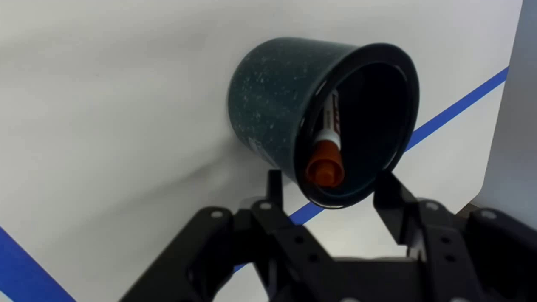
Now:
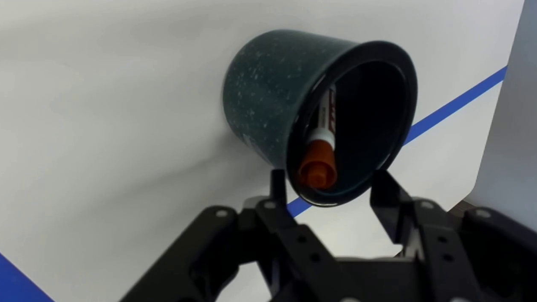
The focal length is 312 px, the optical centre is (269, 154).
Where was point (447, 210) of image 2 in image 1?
[454, 212]
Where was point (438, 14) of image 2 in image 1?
[438, 18]
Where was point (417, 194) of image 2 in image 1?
[422, 195]
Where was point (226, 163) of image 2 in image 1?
[231, 168]
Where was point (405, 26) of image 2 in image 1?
[405, 30]
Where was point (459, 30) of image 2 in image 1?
[459, 34]
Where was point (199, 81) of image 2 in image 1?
[204, 88]
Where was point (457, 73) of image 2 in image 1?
[459, 76]
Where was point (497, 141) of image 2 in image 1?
[502, 143]
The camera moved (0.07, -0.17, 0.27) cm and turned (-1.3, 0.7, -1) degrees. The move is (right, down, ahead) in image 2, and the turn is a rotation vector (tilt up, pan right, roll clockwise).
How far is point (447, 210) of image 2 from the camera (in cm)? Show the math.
Match in image 1: (454, 212)
Lens distortion: small
Without the rotation = (454, 212) rotated by (1.3, -0.7, 1) degrees = (447, 207)
Shift in y = 207 - 210 = -3 px, too small to triangulate
Depth by eye ≈ 54.9 cm
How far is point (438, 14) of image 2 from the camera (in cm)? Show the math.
Match in image 1: (438, 18)
Lens distortion: small
Without the rotation = (438, 18) rotated by (1.3, -0.7, 1) degrees = (437, 13)
Shift in x = 437 - 438 = -1 px, too small to triangulate
Depth by eye ≈ 31.5 cm
